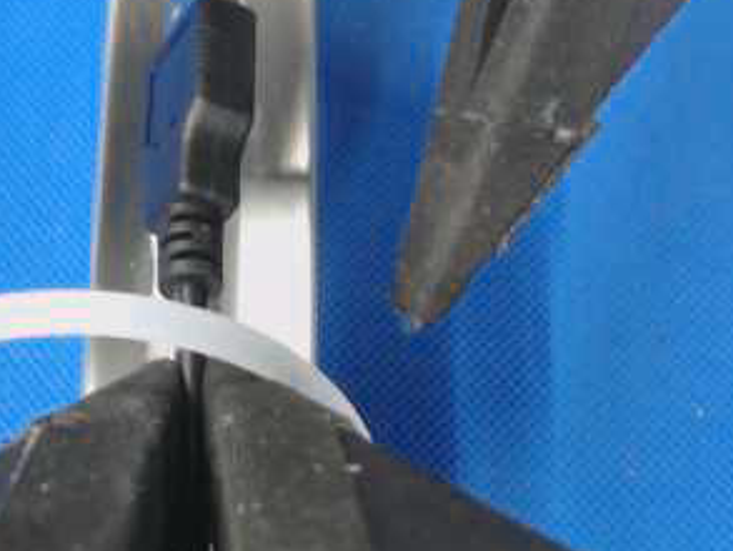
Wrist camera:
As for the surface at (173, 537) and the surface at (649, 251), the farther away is the surface at (649, 251).
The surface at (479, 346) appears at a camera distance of 0.241 m.
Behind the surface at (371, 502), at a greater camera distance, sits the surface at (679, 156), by 0.151 m.
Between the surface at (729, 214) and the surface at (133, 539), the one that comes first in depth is the surface at (133, 539).
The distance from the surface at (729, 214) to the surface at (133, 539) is 0.165 m.
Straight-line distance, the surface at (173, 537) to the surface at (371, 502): 0.034 m.
